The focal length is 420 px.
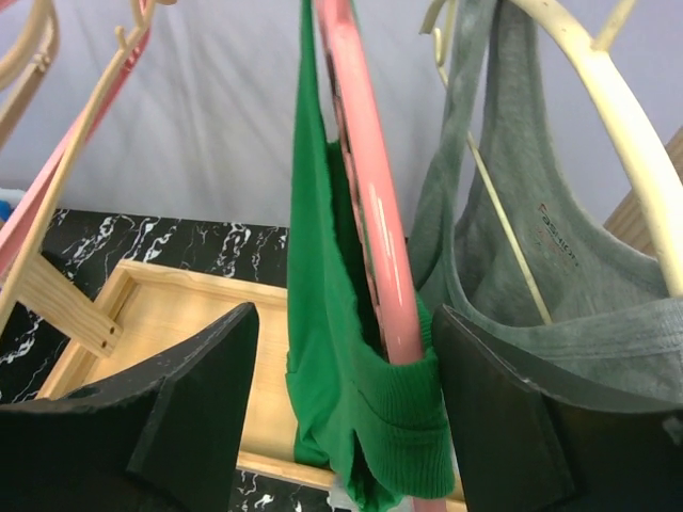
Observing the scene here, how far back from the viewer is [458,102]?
0.27 m

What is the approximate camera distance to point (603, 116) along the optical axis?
0.453 feet

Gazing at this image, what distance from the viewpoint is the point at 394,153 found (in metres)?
0.57

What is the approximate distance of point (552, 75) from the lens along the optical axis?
0.45 metres

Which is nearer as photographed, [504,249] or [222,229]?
[504,249]

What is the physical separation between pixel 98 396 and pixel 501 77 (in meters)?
0.25

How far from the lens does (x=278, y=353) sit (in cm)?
59.7

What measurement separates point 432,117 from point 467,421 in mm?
472

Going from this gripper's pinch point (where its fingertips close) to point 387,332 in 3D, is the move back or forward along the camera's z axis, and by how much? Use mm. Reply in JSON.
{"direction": "back", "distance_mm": 21}

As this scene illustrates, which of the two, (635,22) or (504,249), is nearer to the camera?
(504,249)

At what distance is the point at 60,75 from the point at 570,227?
1.966ft

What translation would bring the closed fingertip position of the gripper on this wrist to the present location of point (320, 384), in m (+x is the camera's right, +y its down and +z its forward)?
(-0.025, 0.112, 0.295)

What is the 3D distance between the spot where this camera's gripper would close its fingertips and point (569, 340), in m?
0.10

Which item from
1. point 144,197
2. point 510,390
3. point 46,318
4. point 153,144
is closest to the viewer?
point 510,390

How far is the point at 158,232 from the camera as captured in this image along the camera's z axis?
0.73 metres

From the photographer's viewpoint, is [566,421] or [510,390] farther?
[510,390]

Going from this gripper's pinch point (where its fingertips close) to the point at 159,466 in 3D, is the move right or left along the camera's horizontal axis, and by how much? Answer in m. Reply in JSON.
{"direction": "left", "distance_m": 0.030}

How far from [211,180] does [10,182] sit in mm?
374

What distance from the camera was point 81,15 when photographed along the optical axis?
44.7 cm

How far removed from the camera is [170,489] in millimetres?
75

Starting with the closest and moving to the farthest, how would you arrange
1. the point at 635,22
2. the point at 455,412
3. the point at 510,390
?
the point at 510,390
the point at 455,412
the point at 635,22

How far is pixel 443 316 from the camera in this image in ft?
0.43

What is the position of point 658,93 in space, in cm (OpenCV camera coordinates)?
(34.4, -18.4, 45.4)

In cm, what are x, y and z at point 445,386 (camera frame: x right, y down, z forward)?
(3.0, 3.7, 12.4)

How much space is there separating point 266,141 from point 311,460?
41.2 cm

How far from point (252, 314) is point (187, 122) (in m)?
0.50

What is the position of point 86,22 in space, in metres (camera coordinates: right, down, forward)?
(-0.284, -0.261, 0.453)
